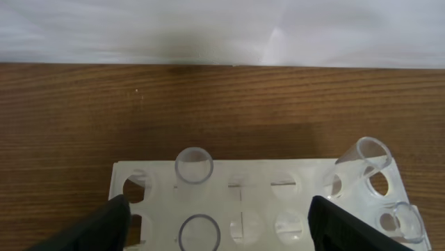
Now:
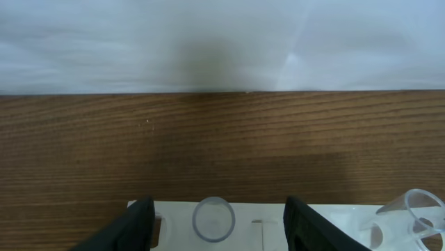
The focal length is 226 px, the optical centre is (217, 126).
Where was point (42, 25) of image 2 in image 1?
out of view
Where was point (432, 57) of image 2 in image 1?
[401, 36]
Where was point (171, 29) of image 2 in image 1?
out of view
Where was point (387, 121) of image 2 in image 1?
[360, 95]
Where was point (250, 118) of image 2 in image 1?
[236, 90]
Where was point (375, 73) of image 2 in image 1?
[352, 50]
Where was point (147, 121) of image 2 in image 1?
[136, 91]
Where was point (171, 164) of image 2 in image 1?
[161, 131]
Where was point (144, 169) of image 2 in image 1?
[134, 136]
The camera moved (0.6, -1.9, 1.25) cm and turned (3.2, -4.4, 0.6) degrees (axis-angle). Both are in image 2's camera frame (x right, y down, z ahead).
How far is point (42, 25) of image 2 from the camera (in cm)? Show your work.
Match in image 1: out of view, so can't triangulate
Depth by eye ≈ 18.5 cm
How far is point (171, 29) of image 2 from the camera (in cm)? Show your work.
Match in image 1: out of view, so can't triangulate
Depth by eye ≈ 19.2 cm
